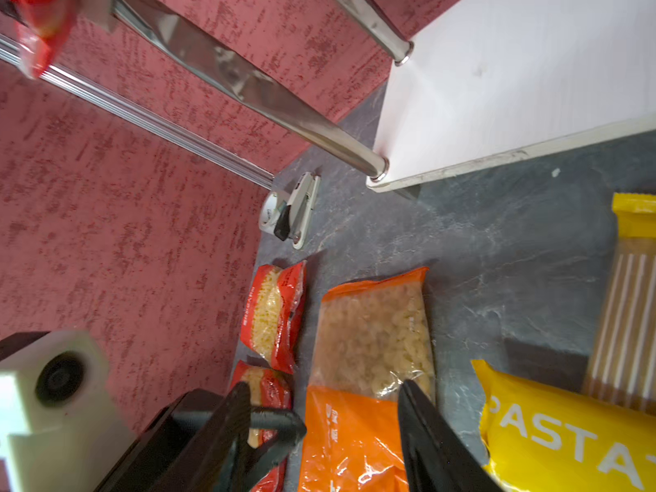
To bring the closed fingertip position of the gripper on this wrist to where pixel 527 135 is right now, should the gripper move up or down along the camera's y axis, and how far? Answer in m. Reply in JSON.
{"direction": "up", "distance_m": 0.126}

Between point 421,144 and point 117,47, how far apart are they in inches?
24.96

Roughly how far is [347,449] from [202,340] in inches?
21.16

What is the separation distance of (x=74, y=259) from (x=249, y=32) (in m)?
0.561

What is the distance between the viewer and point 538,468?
0.539ft

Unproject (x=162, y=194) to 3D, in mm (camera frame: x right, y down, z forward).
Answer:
(-429, -125, 702)

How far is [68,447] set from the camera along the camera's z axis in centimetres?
12.5

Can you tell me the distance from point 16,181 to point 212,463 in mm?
784

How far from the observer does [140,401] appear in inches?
23.66

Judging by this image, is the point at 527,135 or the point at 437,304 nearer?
the point at 527,135

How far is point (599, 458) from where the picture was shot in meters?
0.149

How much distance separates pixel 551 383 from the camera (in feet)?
0.690

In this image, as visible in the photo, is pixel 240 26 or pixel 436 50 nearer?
pixel 436 50

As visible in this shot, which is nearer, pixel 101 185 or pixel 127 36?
pixel 127 36

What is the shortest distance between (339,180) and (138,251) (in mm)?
504

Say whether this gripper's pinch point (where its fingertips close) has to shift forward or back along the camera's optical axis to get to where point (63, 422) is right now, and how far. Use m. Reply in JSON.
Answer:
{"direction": "forward", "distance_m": 0.022}

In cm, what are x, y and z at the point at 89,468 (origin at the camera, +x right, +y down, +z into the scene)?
(-11.6, 10.1, 13.4)

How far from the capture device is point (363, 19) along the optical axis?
32.0 centimetres

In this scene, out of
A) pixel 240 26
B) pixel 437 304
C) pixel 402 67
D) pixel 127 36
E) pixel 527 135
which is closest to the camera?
pixel 527 135

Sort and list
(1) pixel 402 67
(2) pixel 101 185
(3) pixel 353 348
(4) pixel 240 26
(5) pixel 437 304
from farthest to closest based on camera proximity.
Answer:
(2) pixel 101 185 → (4) pixel 240 26 → (1) pixel 402 67 → (3) pixel 353 348 → (5) pixel 437 304

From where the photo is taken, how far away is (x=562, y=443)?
0.526 feet

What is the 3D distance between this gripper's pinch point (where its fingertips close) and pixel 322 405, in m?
0.256

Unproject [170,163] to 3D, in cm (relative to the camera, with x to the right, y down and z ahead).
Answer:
(-42.5, -20.9, 72.8)

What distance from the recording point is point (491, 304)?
25.8cm

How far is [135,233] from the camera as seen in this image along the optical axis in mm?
650

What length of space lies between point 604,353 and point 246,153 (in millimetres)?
816

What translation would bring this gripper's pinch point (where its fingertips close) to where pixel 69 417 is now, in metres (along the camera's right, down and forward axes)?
(-0.110, 0.023, 0.024)
